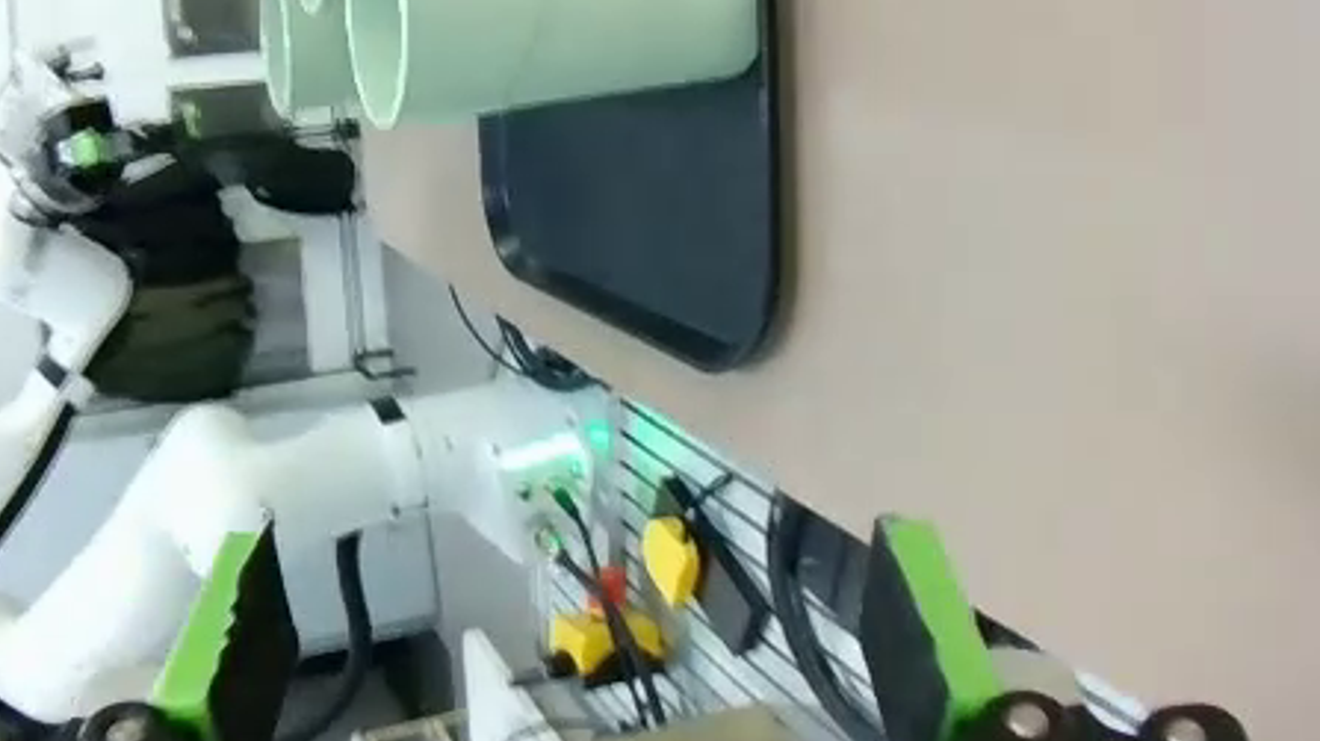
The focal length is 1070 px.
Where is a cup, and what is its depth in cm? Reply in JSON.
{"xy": [479, 10], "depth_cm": 36.9}
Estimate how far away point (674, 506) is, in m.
0.838
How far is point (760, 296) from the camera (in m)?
0.456
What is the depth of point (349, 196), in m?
4.152
